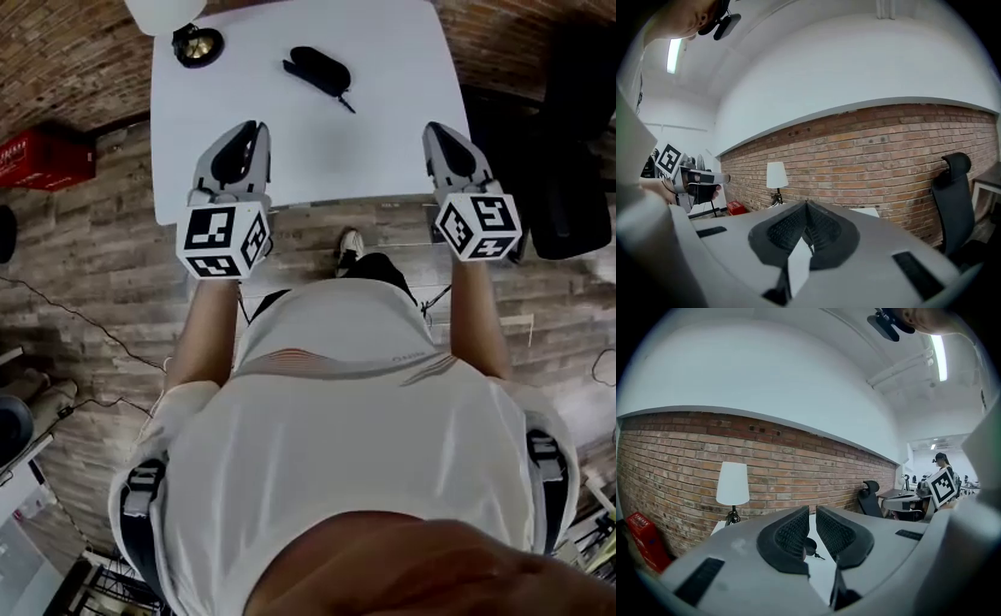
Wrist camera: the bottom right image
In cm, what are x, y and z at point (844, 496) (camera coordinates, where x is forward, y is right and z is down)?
(92.9, 38.0, 37.5)

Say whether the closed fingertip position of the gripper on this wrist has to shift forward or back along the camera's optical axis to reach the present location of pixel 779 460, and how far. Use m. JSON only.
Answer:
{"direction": "forward", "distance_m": 0.523}

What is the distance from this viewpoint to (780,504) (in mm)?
615

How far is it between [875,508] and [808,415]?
1.236 meters

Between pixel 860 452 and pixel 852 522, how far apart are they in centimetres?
120.1

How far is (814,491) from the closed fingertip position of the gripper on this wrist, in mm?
674

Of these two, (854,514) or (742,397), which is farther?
(742,397)

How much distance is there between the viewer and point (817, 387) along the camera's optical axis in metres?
0.625

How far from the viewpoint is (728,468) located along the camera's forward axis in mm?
301

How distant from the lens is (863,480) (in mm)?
1106

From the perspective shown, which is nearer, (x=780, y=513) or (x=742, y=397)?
(x=780, y=513)

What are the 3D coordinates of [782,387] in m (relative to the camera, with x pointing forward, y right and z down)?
(0.496, -0.182, -0.496)

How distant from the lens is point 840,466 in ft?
2.965

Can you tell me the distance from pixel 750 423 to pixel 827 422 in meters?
0.558

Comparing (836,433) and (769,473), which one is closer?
(769,473)

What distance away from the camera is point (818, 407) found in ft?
2.048

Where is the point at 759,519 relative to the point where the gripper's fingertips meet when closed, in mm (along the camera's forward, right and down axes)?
(-41, -54, 0)

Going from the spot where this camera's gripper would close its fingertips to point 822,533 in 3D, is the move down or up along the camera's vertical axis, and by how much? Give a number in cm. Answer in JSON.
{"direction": "down", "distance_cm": 3.1}

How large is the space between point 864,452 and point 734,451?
54.29 inches

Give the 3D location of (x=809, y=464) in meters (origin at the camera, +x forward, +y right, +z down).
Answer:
(0.744, -0.006, 0.019)

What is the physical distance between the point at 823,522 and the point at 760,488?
0.599m

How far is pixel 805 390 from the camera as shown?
574 millimetres

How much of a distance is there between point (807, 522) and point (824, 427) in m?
0.650

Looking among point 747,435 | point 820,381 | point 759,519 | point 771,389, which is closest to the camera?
point 759,519

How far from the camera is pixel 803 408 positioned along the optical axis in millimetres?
567

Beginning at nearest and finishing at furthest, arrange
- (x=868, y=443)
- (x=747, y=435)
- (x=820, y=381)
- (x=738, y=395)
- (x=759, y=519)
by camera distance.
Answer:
(x=759, y=519), (x=738, y=395), (x=747, y=435), (x=820, y=381), (x=868, y=443)

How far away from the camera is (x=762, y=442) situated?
1.902ft
